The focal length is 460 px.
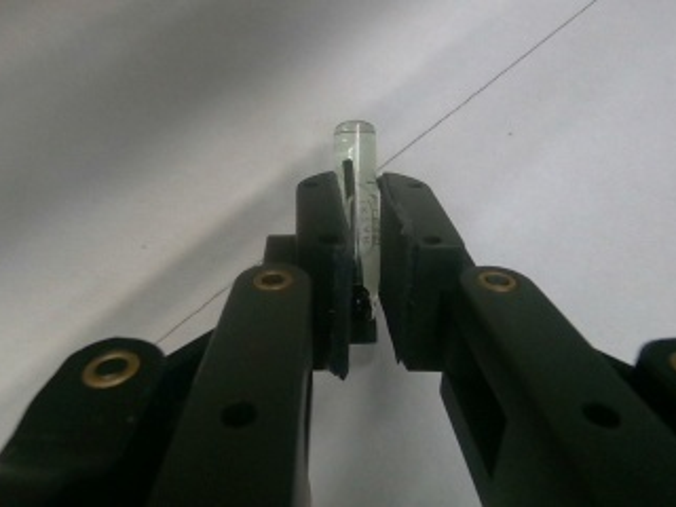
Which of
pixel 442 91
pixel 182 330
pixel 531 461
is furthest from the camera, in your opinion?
pixel 442 91

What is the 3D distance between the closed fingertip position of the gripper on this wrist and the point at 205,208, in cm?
3.8

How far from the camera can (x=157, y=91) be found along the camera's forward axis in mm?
123

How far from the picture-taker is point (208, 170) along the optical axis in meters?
0.119

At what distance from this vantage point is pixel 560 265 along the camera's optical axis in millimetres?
124

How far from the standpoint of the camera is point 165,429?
0.197ft

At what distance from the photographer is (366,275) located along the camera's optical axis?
0.104 m

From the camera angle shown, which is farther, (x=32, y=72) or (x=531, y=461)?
(x=32, y=72)

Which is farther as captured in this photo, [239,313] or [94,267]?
[94,267]

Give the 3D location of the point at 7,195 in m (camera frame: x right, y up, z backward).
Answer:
(-0.082, 0.014, -0.111)

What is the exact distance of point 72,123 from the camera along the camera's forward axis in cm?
11.8

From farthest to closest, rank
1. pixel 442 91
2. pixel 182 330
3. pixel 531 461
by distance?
pixel 442 91 → pixel 182 330 → pixel 531 461

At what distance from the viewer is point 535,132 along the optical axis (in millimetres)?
133

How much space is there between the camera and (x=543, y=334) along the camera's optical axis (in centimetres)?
6.5

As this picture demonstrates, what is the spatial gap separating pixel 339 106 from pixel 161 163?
0.165ft

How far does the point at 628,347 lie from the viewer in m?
0.121

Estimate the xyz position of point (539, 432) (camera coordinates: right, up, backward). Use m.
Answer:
(0.023, -0.020, -0.051)

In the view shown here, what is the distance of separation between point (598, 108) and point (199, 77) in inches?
4.60

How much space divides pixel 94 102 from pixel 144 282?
0.051 m

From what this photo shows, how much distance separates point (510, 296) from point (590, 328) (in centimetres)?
6.2

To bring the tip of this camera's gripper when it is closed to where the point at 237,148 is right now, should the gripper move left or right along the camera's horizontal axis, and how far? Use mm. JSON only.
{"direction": "left", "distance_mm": 29}

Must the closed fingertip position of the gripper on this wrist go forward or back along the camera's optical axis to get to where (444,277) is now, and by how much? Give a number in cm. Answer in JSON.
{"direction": "back", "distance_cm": 2.4}

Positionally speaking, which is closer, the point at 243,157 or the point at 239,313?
the point at 239,313

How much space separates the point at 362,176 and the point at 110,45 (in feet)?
0.266

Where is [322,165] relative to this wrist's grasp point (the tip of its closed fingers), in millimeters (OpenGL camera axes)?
(-7, 19, -15)

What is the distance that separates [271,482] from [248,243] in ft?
0.255

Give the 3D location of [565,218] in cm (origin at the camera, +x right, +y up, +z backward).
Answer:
(6.3, 1.0, -12.8)
